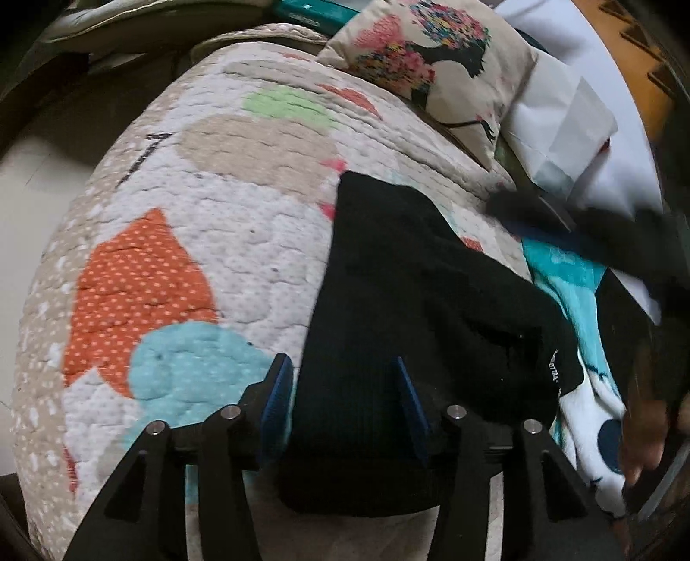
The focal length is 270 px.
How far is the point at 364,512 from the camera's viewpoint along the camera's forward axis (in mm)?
94

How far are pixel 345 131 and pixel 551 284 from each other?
343 millimetres

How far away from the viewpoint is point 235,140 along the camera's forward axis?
0.158m

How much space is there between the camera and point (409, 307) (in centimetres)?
15.7

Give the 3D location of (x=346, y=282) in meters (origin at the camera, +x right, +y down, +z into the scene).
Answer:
(0.001, -0.005, 0.150)

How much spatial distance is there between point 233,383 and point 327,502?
0.229ft

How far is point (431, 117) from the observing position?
37.3cm

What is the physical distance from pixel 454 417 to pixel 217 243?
0.430 ft

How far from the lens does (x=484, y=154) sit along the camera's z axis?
1.297ft

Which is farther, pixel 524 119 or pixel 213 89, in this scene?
pixel 524 119

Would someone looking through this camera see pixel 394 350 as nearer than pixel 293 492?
No

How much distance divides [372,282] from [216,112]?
0.185 meters

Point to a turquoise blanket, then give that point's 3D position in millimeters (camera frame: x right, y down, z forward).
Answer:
(561, 276), at (321, -21, 296)

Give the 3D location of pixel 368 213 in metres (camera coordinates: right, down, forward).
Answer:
(0.017, -0.054, 0.181)

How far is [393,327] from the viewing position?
0.145 metres

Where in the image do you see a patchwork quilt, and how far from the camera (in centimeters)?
(194, 259), 11.7 centimeters

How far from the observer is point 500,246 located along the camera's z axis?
32.5cm

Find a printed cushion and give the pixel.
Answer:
(431,56)

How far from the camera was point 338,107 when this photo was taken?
9.62 inches
